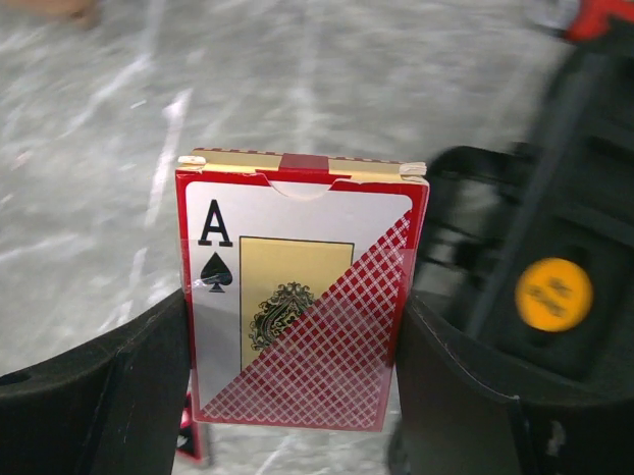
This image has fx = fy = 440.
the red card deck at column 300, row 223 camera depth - 11.8 cm
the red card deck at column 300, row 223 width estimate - 6.4 cm
